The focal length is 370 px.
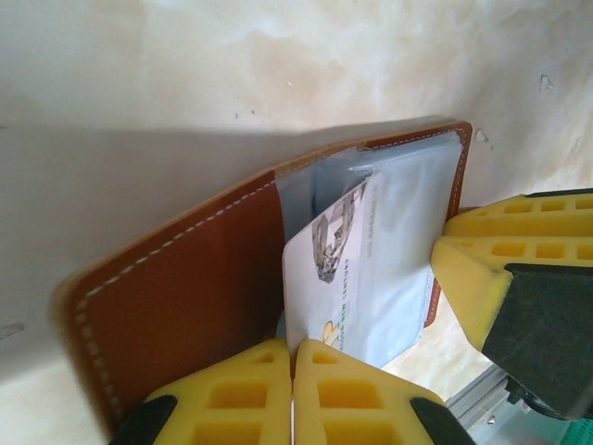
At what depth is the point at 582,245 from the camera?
112mm

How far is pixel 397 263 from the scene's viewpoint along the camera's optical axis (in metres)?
0.13

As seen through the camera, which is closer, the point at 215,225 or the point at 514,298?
the point at 215,225

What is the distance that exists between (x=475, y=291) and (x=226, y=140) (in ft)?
0.31

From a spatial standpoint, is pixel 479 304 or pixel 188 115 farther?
pixel 479 304

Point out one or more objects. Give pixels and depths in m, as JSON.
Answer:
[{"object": "pale credit card", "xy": [329, 279], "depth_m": 0.104}]

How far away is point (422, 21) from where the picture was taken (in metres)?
0.12

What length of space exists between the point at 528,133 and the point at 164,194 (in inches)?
7.28

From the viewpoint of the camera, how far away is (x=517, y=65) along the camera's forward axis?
0.515 ft

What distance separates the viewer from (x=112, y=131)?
78mm

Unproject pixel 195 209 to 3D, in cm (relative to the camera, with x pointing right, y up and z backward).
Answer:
(-2.4, 0.4, -9.3)

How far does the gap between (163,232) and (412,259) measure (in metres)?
0.10

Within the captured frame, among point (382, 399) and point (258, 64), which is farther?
point (258, 64)

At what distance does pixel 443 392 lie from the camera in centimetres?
25.3

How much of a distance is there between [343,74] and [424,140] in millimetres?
42

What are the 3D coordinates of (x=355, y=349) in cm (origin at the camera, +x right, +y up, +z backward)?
(2.4, -4.5, -13.3)

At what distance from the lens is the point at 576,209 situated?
0.438 ft

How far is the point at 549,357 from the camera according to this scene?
0.11 metres
